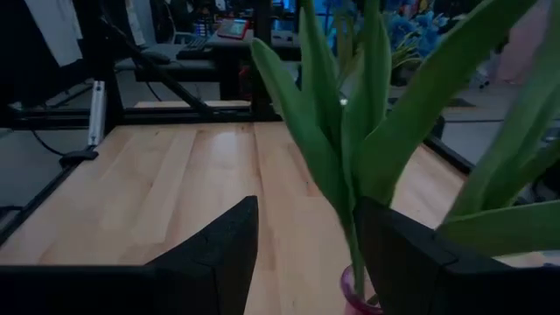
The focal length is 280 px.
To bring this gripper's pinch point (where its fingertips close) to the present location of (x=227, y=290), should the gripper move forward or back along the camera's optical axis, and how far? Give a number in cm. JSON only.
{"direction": "back", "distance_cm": 4.2}

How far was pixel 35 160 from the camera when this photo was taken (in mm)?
555

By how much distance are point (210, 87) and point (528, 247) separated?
43.30 inches

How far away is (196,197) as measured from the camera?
447 millimetres

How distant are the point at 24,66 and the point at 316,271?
371.0 centimetres

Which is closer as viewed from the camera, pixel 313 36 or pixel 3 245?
pixel 313 36

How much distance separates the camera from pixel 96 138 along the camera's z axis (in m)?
0.60

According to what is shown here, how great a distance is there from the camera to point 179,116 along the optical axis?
703mm

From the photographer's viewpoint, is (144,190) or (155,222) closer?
(155,222)

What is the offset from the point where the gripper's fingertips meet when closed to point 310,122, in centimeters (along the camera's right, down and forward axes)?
(0.0, -3.2, -0.1)

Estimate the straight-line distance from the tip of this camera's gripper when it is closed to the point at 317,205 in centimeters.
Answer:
34.1

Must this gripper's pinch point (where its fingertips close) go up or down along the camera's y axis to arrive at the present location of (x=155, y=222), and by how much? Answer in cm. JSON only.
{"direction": "down", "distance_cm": 7.1}

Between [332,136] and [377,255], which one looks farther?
[332,136]

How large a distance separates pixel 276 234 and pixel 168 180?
22.3 centimetres

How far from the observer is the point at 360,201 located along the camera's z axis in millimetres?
100

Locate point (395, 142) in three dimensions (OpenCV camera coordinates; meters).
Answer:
(0.040, -0.006, 0.100)

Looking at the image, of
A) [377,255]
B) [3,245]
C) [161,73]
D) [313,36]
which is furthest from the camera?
[161,73]

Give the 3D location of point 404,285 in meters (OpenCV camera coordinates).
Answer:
(0.031, 0.032, 0.071)

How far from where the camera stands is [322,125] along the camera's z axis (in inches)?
4.55

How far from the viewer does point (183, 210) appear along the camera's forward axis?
0.42 metres

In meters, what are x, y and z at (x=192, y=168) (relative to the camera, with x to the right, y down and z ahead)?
(-0.167, 0.018, 0.523)

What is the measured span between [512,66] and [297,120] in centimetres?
577.8

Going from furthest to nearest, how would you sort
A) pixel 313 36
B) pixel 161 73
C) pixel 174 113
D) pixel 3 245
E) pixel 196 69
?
pixel 196 69 → pixel 174 113 → pixel 161 73 → pixel 3 245 → pixel 313 36

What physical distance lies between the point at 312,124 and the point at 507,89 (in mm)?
5441

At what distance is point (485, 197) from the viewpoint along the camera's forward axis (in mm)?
102

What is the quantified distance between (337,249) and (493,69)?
5588 mm

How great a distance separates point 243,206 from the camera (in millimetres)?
95
